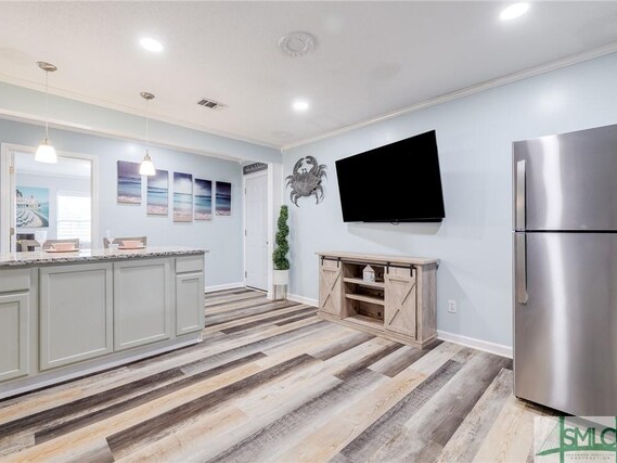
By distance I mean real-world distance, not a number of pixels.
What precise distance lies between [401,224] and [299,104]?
1.77 meters

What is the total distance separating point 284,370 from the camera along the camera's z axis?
2.51 meters

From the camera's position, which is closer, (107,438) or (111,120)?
(107,438)

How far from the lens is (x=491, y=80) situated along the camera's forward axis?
113 inches

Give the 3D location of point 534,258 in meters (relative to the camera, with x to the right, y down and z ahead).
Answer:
(1.39, 0.17, 1.96)

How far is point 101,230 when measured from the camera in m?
4.27

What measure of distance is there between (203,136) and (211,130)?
0.48 feet

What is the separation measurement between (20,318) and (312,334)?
2.46 metres

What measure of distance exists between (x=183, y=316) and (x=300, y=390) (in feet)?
4.63

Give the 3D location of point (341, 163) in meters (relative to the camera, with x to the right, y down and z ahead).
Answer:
(0.40, -0.86, 3.90)

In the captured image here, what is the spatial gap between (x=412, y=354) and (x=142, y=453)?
2.25 meters

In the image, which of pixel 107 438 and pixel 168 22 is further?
pixel 168 22

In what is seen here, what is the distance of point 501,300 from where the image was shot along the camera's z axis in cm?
286

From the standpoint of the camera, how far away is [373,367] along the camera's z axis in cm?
261

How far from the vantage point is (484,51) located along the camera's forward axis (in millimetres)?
2422

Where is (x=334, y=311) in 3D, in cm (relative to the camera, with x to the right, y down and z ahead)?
(31, 99, 384)

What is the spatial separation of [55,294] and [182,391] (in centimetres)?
118

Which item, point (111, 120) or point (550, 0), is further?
point (111, 120)

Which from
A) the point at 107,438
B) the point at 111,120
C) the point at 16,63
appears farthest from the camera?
the point at 111,120

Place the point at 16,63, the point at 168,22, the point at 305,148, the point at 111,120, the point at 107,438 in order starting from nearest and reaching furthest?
the point at 107,438 → the point at 168,22 → the point at 16,63 → the point at 111,120 → the point at 305,148

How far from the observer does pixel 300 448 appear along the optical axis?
1.64 metres

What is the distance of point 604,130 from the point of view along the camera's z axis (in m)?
1.75

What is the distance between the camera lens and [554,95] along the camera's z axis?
8.53ft
